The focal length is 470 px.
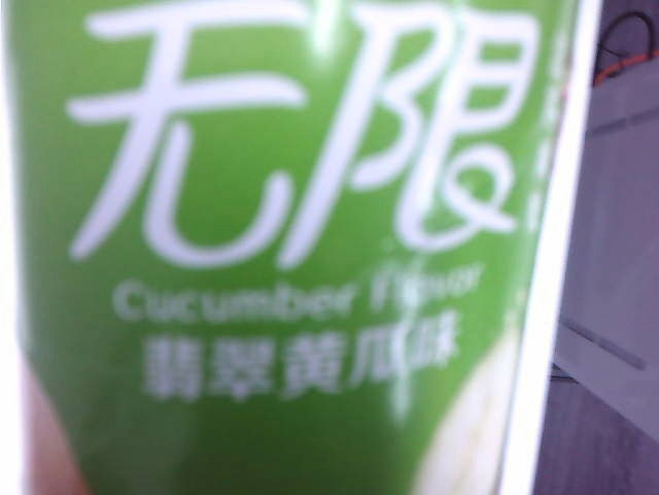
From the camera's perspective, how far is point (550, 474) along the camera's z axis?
111.6 cm

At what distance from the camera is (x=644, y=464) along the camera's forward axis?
115.1 cm
